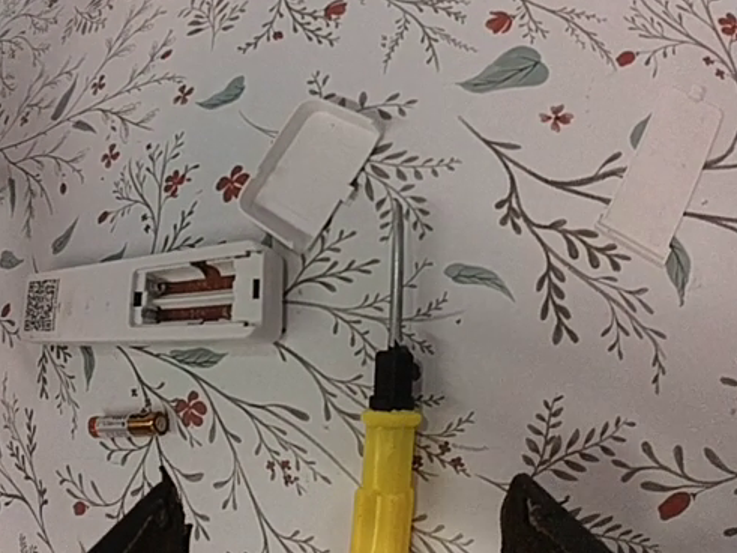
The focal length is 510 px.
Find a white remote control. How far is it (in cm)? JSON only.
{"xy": [161, 295], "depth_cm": 20.1}
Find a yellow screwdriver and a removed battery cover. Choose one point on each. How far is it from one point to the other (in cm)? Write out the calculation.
Yellow screwdriver: at (382, 517), depth ≈ 13.8 cm
Removed battery cover: at (311, 172), depth ≈ 19.8 cm
Offset across the image ≈ 11.2 cm
Depth offset = 19.8 − 13.8 = 6.0 cm
Total distance = √(offset across the image² + depth offset²) = √(11.2² + 6.0²) = 12.7 cm
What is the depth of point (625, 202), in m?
0.147
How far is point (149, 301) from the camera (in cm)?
19.8
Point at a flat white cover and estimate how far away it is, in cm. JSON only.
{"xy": [664, 172], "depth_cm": 14.4}
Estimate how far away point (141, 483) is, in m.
0.195
